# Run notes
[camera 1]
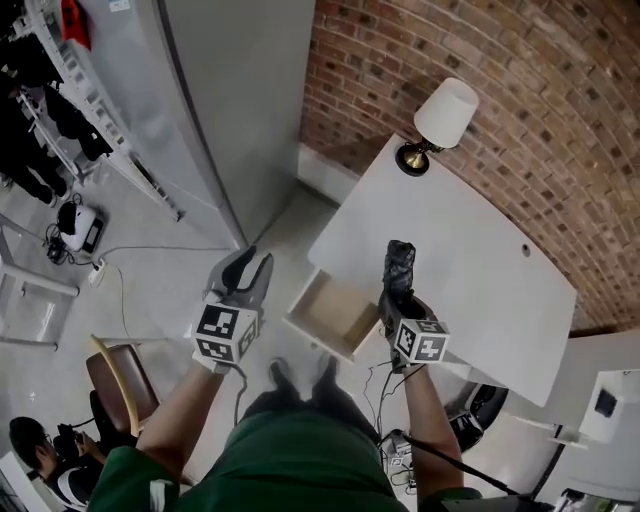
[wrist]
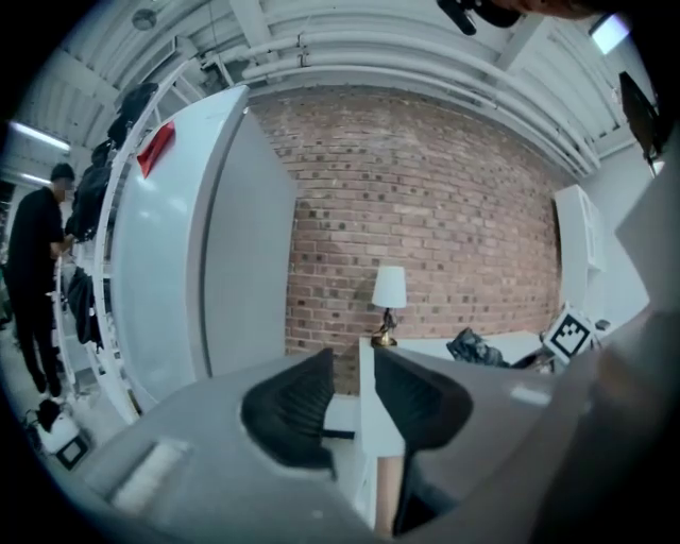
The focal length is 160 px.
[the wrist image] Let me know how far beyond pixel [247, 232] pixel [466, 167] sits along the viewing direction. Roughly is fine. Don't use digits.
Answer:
Thirty-nine centimetres
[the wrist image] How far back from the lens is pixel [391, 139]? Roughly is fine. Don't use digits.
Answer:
Eighty centimetres
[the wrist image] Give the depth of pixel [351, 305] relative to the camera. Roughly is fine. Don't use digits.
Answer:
Eighty centimetres
